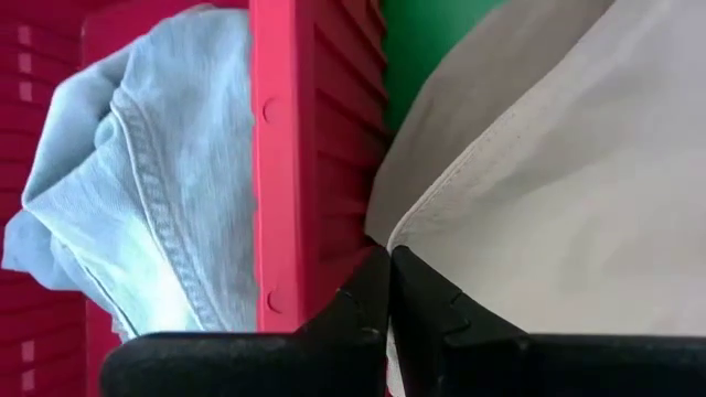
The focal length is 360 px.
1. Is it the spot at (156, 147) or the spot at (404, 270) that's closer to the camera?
The spot at (404, 270).
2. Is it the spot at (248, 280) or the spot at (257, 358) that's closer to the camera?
The spot at (257, 358).
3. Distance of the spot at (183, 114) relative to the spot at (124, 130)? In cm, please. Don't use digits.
Three centimetres.
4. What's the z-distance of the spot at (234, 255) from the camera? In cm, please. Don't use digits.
Sixteen centimetres.
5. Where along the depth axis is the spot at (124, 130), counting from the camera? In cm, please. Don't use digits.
Sixteen centimetres.
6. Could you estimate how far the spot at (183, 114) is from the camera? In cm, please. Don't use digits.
Seventeen centimetres.
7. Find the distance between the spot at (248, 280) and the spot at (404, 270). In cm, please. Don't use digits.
Ten centimetres.
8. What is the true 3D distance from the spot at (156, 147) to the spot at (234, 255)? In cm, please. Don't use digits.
Six centimetres.
